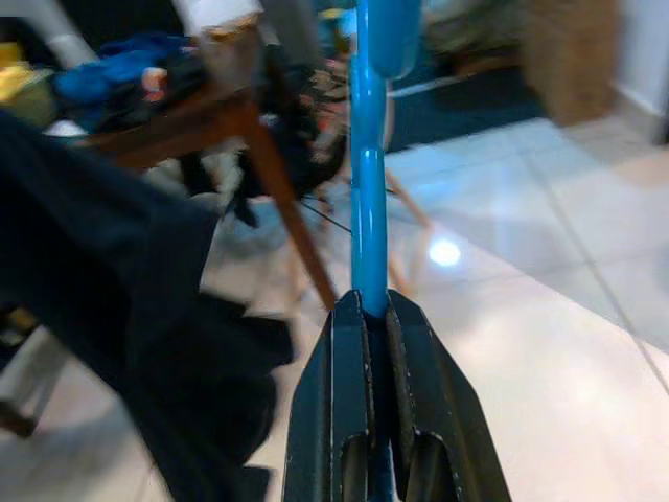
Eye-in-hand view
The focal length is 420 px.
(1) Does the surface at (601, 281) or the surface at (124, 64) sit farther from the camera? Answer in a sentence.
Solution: The surface at (601, 281) is further away.
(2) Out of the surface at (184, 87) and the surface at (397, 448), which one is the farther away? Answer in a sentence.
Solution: That would be the surface at (184, 87).
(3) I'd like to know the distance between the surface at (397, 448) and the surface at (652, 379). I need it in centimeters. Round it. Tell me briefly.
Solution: Around 100 centimeters.
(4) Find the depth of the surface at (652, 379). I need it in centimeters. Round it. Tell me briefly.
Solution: Maybe 83 centimeters.
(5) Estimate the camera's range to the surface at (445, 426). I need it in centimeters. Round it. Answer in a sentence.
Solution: It's roughly 7 centimeters from the lens.
